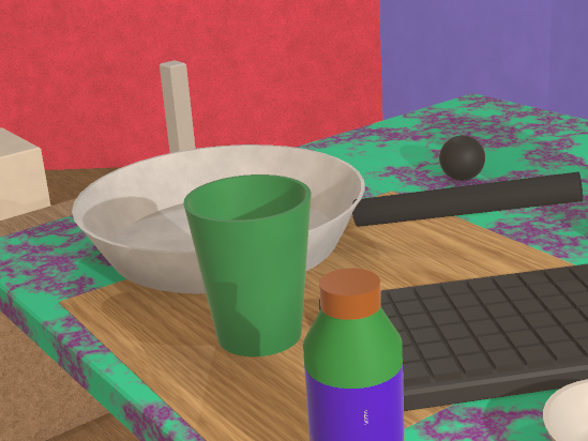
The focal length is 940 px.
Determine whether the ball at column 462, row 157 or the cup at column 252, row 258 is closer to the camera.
the cup
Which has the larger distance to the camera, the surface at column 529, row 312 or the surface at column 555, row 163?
the surface at column 555, row 163
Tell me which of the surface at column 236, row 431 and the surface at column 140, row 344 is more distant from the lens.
the surface at column 140, row 344
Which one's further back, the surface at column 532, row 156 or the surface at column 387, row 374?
the surface at column 532, row 156
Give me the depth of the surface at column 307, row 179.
33.6 inches
